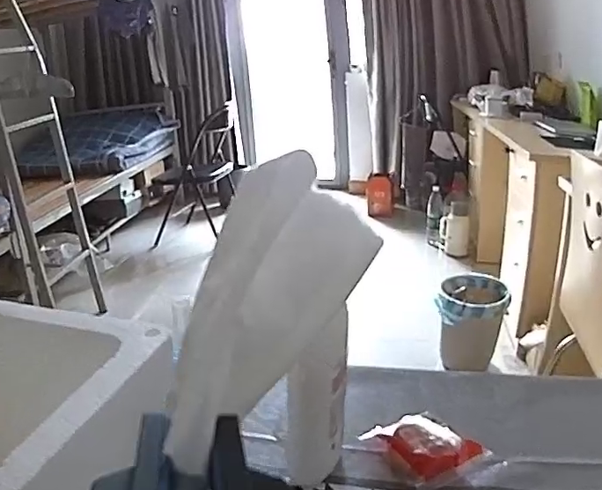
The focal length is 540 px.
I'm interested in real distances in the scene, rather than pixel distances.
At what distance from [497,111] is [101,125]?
8.348 feet

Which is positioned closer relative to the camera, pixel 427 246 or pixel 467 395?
pixel 467 395

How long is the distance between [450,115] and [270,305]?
11.763ft

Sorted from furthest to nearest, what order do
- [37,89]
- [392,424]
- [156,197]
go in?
1. [156,197]
2. [37,89]
3. [392,424]

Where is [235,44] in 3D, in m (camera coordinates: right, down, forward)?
(-0.427, -1.462, 3.737)

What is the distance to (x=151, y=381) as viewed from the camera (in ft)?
0.86

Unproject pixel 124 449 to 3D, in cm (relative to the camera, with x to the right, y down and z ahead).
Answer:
(-8.3, 9.9, 23.9)

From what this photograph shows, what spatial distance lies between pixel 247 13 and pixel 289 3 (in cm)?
32.0

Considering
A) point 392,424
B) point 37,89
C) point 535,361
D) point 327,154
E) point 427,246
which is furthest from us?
point 327,154

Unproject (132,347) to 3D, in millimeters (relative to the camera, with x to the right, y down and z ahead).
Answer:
(-87, 53, 268)

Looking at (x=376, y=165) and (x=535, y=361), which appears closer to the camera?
(x=535, y=361)

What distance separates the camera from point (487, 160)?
2480 millimetres

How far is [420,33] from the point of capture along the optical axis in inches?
135.33

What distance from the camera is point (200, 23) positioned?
357.4 centimetres

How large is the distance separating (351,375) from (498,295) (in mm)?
1442

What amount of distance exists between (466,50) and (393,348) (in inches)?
93.61

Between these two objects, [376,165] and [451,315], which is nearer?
[451,315]

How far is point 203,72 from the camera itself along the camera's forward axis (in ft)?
12.08

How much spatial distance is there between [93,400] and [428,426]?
28.3 centimetres

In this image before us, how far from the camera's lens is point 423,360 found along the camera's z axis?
191.0cm

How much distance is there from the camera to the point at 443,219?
2.88 m

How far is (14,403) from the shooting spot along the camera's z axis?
314mm

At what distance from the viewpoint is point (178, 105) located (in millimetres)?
3773
